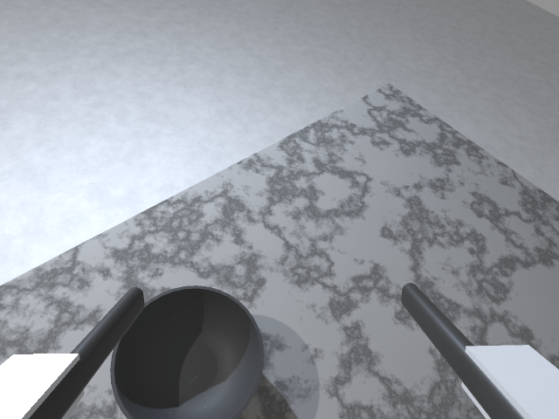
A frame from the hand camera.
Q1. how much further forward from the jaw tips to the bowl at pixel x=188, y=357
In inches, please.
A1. approx. 7.8 inches

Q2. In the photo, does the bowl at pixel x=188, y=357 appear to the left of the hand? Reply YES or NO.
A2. YES

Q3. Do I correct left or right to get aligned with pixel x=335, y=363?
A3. right

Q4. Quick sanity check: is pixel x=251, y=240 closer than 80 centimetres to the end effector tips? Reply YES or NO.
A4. YES

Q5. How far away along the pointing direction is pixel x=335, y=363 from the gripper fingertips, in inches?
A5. approx. 8.5 inches

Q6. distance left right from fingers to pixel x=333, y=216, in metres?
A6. right by 0.083 metres

